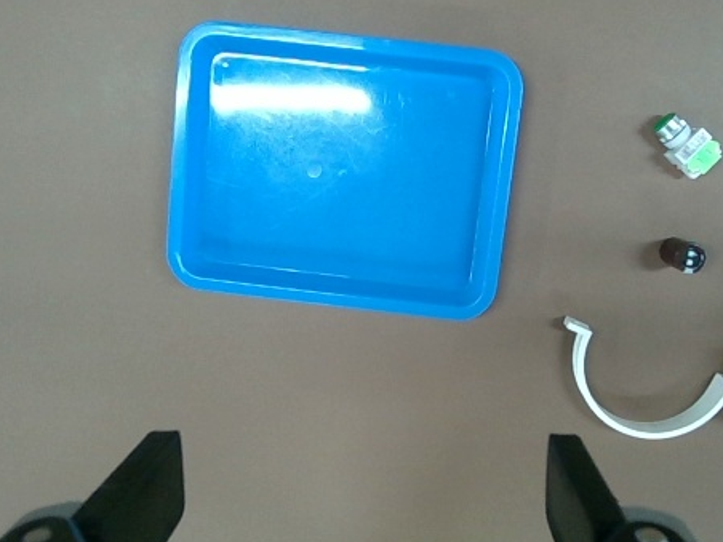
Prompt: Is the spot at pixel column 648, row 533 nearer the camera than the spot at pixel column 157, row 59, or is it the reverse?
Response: spot at pixel column 648, row 533

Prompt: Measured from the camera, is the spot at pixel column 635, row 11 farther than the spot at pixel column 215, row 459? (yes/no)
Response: no

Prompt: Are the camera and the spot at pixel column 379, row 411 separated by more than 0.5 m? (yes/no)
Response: yes

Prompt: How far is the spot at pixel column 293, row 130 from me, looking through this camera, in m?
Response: 0.626

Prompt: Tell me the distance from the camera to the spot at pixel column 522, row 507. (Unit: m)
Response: 0.681

